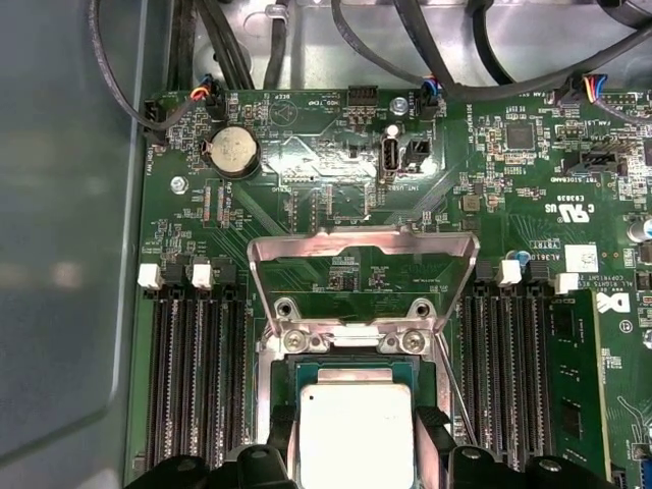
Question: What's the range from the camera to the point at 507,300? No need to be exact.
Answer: The depth is 0.16 m.

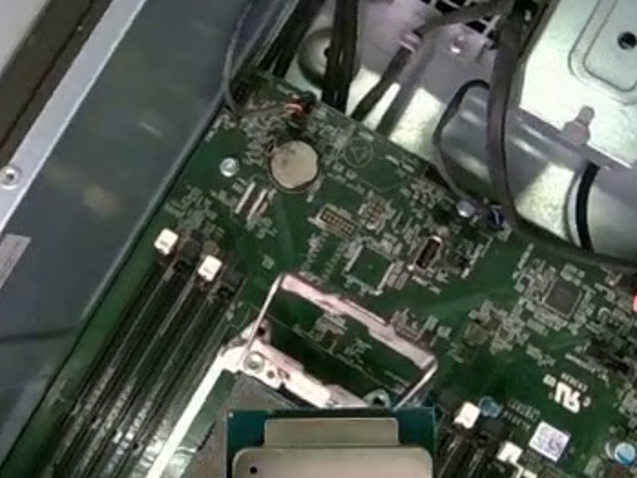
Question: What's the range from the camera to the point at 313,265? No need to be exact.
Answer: The depth is 0.30 m.

